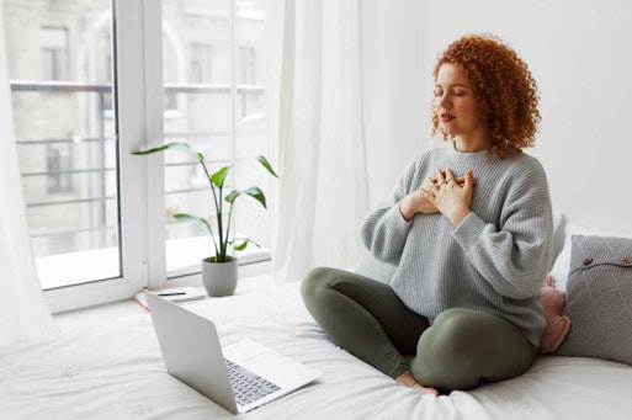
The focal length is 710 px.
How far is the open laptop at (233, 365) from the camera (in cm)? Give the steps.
Endpoints: (145, 295), (317, 377)
Physical size ≈ 40.2 cm
Size in pixels = √((317 − 145)² + (377 − 295)²) = 191 px
Distance from the camera = focal length × physical size / size in pixels = 710 × 40.2 / 191 = 149.4 cm
